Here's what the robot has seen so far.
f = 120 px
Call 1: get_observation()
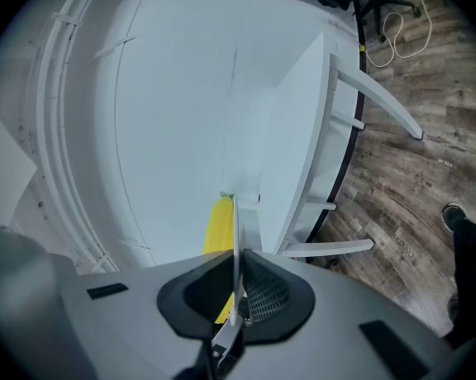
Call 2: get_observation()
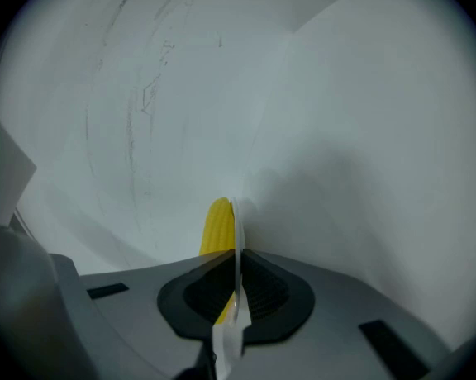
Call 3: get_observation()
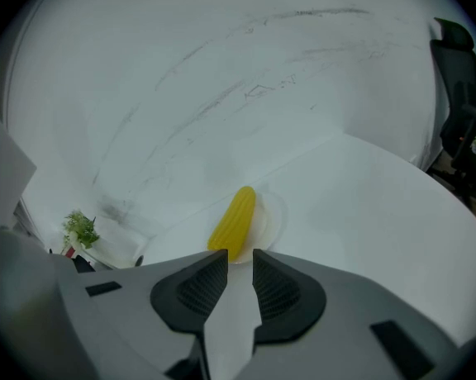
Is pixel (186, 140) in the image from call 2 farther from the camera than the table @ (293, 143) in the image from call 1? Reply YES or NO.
NO.
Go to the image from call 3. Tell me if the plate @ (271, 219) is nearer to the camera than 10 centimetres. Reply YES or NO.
NO.
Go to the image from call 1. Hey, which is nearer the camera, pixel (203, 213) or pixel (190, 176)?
pixel (190, 176)
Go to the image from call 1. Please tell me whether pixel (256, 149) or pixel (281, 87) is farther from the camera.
pixel (256, 149)
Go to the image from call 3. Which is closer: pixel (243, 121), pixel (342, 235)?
pixel (342, 235)
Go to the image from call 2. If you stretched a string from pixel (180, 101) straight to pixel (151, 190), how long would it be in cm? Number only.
16.8
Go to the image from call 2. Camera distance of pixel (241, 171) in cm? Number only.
22.4
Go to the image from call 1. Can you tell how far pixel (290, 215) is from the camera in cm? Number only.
40.0
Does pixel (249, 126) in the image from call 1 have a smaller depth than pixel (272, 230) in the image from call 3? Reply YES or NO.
NO.
